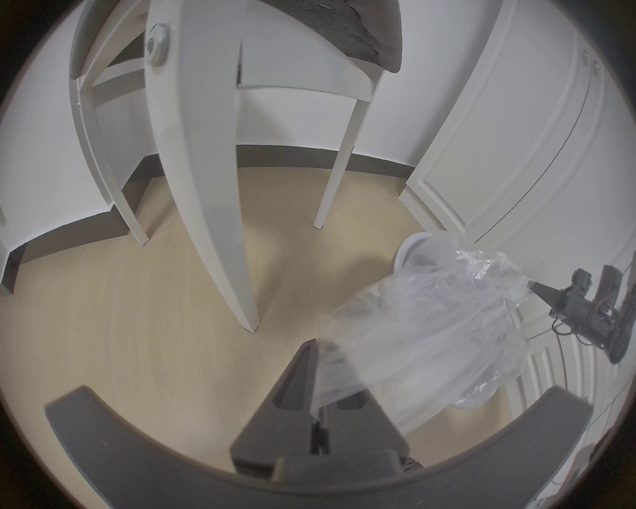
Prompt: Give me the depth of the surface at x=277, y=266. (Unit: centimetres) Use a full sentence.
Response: The depth of the surface at x=277, y=266 is 40.4cm.

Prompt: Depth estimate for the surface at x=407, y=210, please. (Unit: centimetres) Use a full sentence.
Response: Looking through the camera, the surface at x=407, y=210 is about 74.7cm away.

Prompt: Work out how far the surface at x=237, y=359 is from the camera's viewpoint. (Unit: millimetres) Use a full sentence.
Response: Seen from the camera, the surface at x=237, y=359 lies at a depth of 270mm.

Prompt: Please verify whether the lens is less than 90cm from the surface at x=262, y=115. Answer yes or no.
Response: yes

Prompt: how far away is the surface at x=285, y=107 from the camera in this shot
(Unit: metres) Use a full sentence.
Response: The surface at x=285, y=107 sits 0.474m from the camera.

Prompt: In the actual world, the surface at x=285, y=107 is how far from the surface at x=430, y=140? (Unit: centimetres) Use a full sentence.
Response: From the surface at x=285, y=107 to the surface at x=430, y=140 it is 82.4cm.

